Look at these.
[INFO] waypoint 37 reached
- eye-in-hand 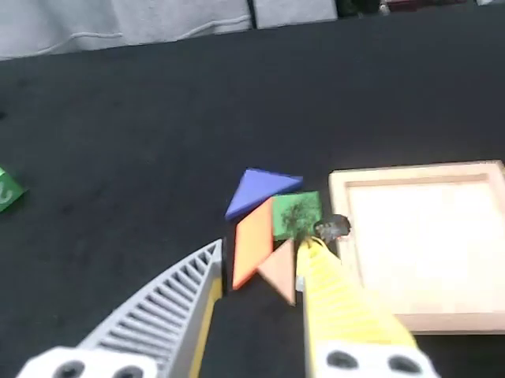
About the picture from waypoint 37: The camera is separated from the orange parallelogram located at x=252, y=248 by twenty-five centimetres.
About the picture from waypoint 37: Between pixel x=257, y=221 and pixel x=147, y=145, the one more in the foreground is pixel x=257, y=221.
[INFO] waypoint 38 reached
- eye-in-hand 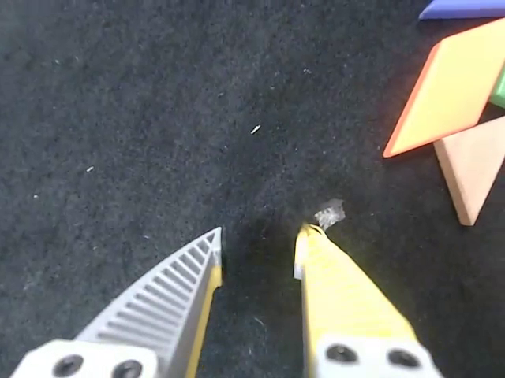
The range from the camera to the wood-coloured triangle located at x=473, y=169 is thirteen centimetres.
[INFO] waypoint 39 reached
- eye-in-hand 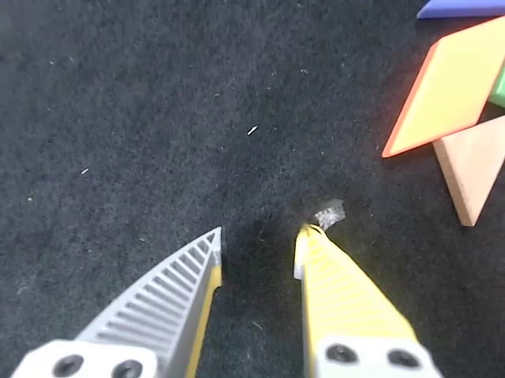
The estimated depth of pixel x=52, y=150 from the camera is fifteen centimetres.
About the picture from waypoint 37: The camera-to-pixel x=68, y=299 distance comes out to twenty-six centimetres.
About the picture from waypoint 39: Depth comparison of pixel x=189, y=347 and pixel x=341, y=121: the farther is pixel x=341, y=121.
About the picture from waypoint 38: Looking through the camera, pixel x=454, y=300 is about fourteen centimetres away.
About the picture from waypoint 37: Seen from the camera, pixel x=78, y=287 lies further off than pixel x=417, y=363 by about nineteen centimetres.
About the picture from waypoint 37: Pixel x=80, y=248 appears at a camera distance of twenty-nine centimetres.
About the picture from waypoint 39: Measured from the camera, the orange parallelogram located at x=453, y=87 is thirteen centimetres away.
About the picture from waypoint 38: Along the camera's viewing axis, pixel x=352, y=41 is fifteen centimetres out.
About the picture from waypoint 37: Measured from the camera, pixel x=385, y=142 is thirty centimetres away.
